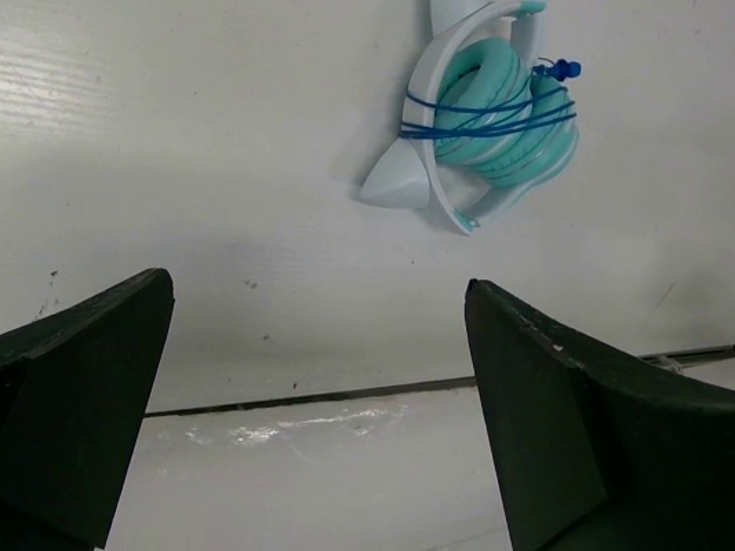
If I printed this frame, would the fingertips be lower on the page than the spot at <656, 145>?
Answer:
Yes.
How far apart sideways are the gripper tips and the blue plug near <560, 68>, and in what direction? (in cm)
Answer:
It's 16.2 cm to the right.
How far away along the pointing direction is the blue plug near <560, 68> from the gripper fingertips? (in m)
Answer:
It's 0.248 m.
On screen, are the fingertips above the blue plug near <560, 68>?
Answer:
No.
